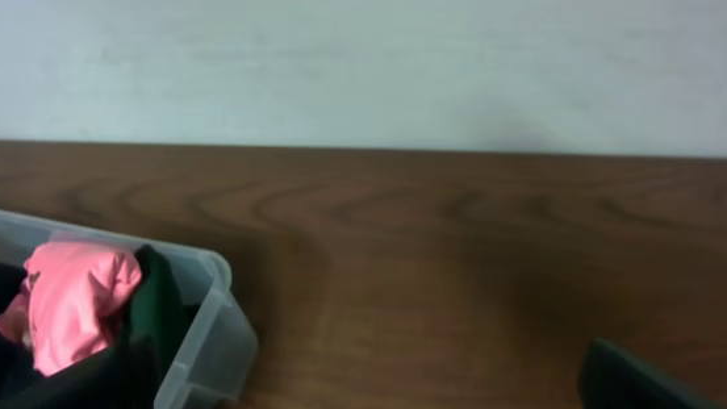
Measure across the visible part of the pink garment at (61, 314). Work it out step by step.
True size ≈ 10.2 cm
Endpoints: (32, 364), (104, 243)
Size in pixels = sqrt((104 - 32)^2 + (364 - 243)^2) = 141 px
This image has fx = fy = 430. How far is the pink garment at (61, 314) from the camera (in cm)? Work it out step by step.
Distance = focal length * true size / size in pixels = 430 * 10.2 / 141 = 31.1 cm
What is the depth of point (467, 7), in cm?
41.0
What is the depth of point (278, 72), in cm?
50.7
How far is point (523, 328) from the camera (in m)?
0.41
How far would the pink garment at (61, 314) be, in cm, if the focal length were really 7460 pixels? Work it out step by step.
Distance = focal length * true size / size in pixels = 7460 * 10.2 / 141 = 539.7 cm
